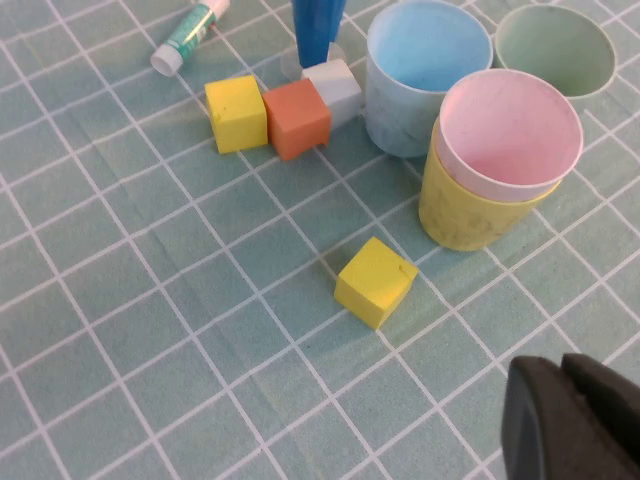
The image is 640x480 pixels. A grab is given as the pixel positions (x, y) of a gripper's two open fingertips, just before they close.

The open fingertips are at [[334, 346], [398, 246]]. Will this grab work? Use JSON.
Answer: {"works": false, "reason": "blocked"}

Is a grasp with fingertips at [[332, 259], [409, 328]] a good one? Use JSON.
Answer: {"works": true}

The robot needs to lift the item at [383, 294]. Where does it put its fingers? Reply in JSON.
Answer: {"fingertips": [[336, 262], [409, 319]]}

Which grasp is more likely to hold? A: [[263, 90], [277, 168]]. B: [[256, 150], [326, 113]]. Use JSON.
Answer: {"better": "A", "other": "finger_hits_object"}

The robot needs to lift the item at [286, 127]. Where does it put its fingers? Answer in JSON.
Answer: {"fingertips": [[259, 80], [290, 178]]}

